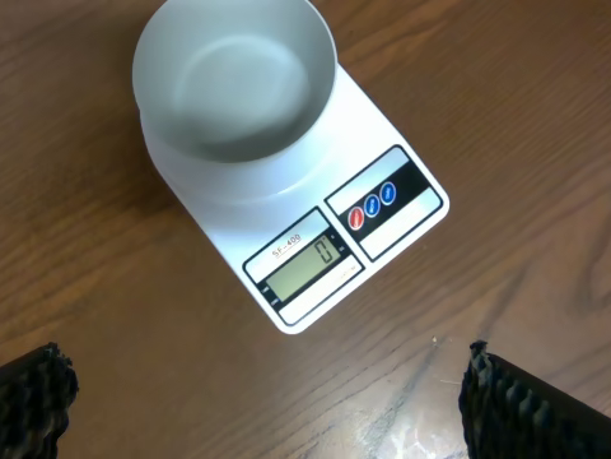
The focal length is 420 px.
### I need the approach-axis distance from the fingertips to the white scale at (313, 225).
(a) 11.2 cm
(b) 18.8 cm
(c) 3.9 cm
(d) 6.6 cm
b

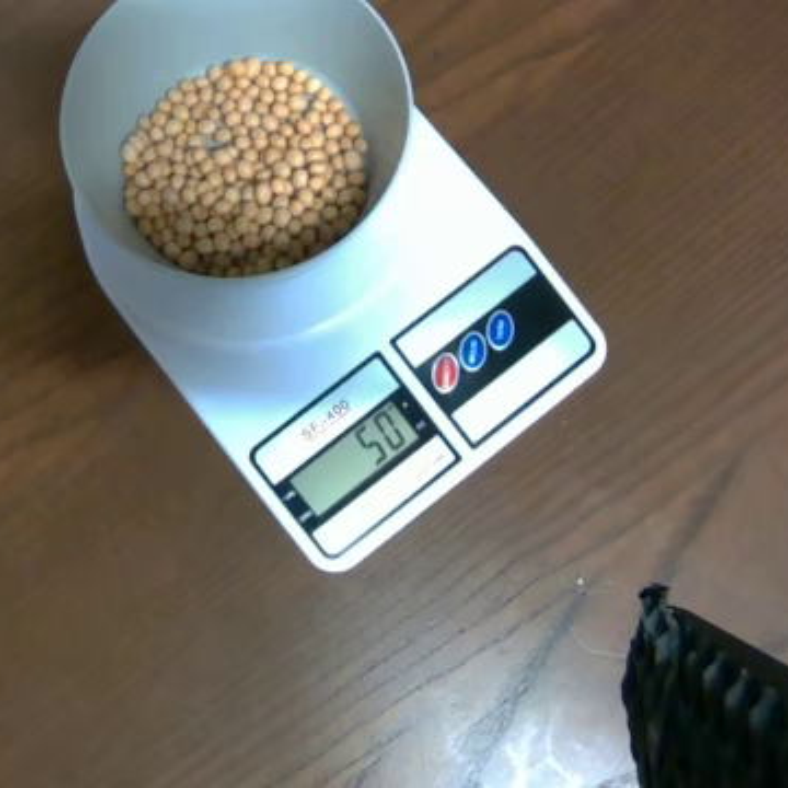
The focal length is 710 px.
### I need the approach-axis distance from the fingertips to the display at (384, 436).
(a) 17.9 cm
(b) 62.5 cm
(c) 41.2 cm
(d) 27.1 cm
a

